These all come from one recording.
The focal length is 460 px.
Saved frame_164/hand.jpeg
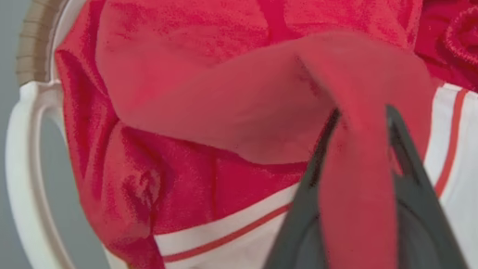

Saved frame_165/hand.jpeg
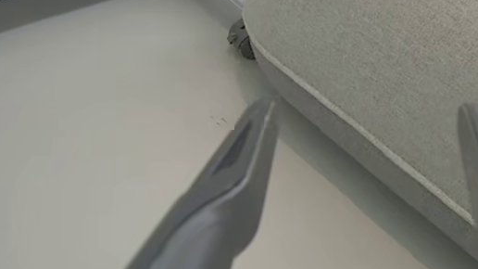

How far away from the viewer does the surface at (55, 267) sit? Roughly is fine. approximately 448 mm
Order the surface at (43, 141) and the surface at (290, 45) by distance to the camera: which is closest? the surface at (290, 45)
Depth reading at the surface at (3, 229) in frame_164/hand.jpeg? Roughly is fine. approximately 379 mm
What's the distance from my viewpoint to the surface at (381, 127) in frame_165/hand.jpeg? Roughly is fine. approximately 406 mm
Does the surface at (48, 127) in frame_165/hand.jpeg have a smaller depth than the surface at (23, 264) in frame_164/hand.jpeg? no
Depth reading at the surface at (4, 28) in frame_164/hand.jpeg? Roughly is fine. approximately 392 mm
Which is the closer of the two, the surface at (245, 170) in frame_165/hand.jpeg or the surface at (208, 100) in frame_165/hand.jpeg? the surface at (245, 170) in frame_165/hand.jpeg
